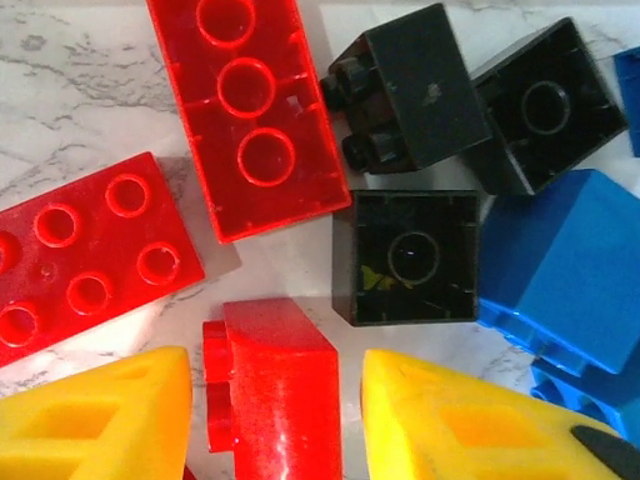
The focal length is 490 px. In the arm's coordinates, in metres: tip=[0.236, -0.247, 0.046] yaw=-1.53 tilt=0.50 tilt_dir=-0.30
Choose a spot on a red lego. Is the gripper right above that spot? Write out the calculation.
Red lego: at (228, 23)
Going straight down, the gripper lands at: (277, 372)
Offset right in the image ≈ -0.008 m
Offset up in the image ≈ 0.072 m
Image right, in the arm's axes = (cos(yaw), sin(yaw)) = (cos(-1.53), sin(-1.53)) = (0.041, -0.999)
Image up, in the arm's axes = (-sin(yaw), cos(yaw)) = (0.999, 0.041)
Move = offset right * image right + offset up * image up = -0.008 * (0.041, -0.999) + 0.072 * (0.999, 0.041) = (0.072, 0.011) m
New position = tip + move = (0.236, -0.247) + (0.072, 0.011) = (0.308, -0.236) m
Distance to move = sqrt(0.072^2 + 0.011^2) = 0.073 m
Lined up (within 0.02 m)? 0.073 >= 0.02, so no
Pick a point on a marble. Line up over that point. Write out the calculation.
Marble: at (21, 81)
Going straight down, the gripper lands at: (277, 372)
Offset right in the image ≈ -0.059 m
Offset up in the image ≈ 0.061 m
Image right, in the arm's axes = (cos(yaw), sin(yaw)) = (cos(-1.53), sin(-1.53)) = (0.041, -0.999)
Image up, in the arm's axes = (-sin(yaw), cos(yaw)) = (0.999, 0.041)
Move = offset right * image right + offset up * image up = -0.059 * (0.041, -0.999) + 0.061 * (0.999, 0.041) = (0.059, 0.061) m
New position = tip + move = (0.236, -0.247) + (0.059, 0.061) = (0.295, -0.186) m
Distance to move = sqrt(0.059^2 + 0.061^2) = 0.085 m
Already lined up (within 0.02 m)? 0.085 >= 0.02, so no
